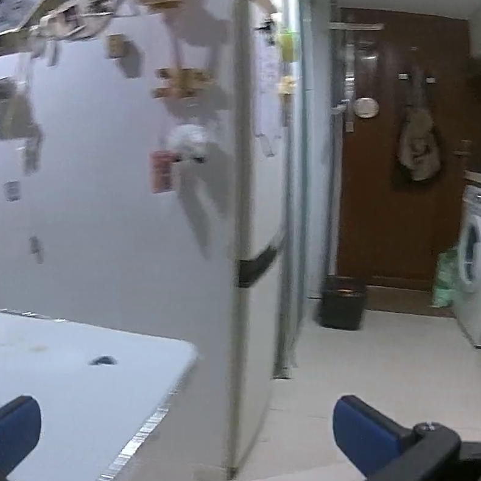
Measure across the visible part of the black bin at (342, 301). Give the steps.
Actual size ≈ 26.7 cm
Opposite edges: (320, 299), (366, 307)
Size in the image = √((366 − 320)² + (307 − 299)²) = 47 px
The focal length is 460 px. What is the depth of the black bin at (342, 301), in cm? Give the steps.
Depth = focal length × actual size ÷ size in the image = 460 × 26.7 ÷ 47 = 261.3 cm
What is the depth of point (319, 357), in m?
2.177
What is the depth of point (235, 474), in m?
1.381
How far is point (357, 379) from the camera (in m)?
1.941
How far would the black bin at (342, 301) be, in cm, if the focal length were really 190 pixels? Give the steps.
Depth = focal length × actual size ÷ size in the image = 190 × 26.7 ÷ 47 = 107.9 cm
